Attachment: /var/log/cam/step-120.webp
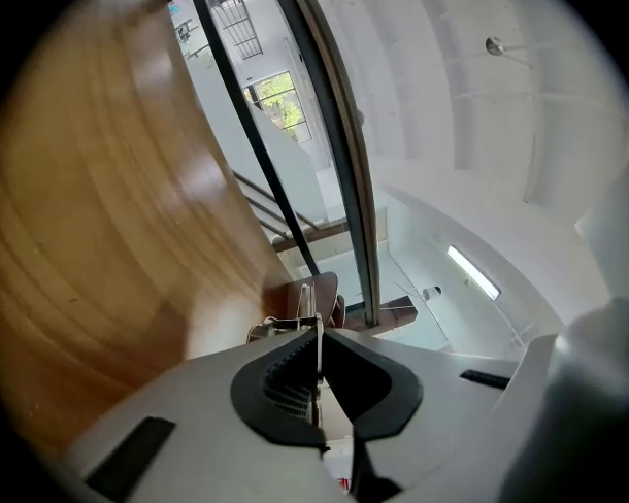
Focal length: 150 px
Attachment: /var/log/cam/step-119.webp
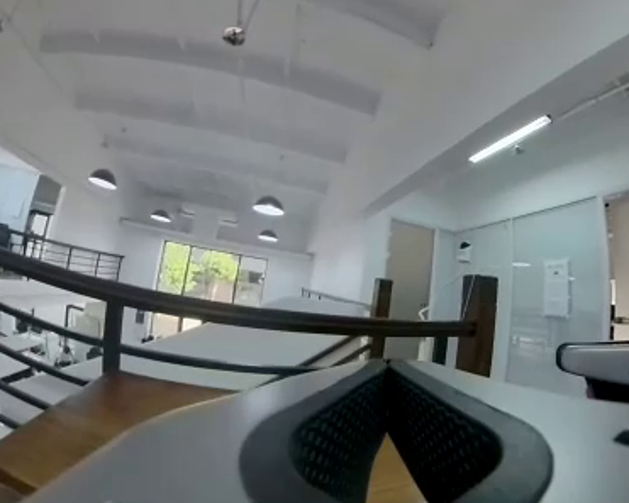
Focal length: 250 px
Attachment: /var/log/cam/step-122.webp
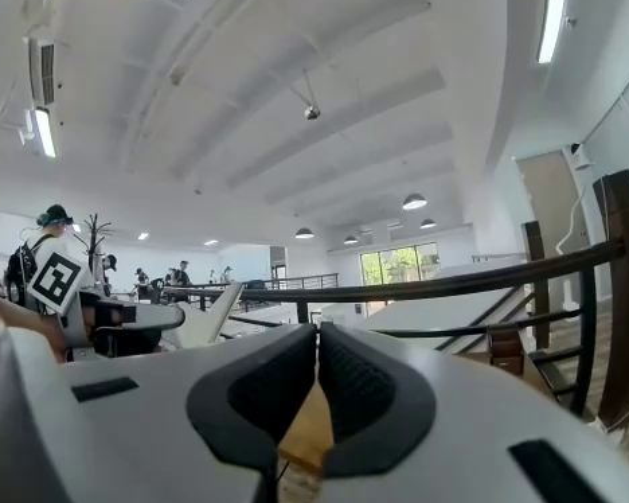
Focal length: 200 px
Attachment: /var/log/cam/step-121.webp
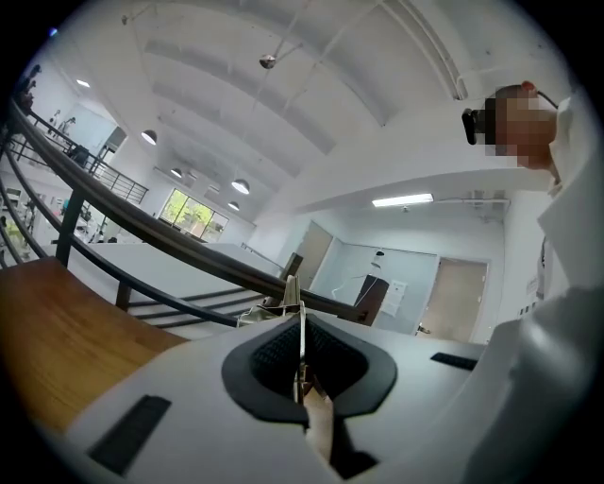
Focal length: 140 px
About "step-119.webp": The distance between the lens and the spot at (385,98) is 3.11m.
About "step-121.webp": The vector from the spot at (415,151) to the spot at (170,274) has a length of 3.16m.
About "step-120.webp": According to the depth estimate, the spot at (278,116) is 5.06m from the camera.
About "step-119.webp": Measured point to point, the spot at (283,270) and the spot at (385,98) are 5.38m apart.
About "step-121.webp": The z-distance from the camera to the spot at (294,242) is 3.51m.
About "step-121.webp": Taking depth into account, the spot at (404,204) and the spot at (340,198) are 1.52m apart.
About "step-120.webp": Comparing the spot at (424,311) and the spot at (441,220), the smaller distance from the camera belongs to the spot at (441,220).
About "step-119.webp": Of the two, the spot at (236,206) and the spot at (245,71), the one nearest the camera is the spot at (245,71).
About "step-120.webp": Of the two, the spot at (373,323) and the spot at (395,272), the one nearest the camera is the spot at (373,323).
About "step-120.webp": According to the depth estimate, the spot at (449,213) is 1.37m from the camera.
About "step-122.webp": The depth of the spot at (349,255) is 6.93m.
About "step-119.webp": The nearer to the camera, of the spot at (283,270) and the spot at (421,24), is the spot at (421,24).
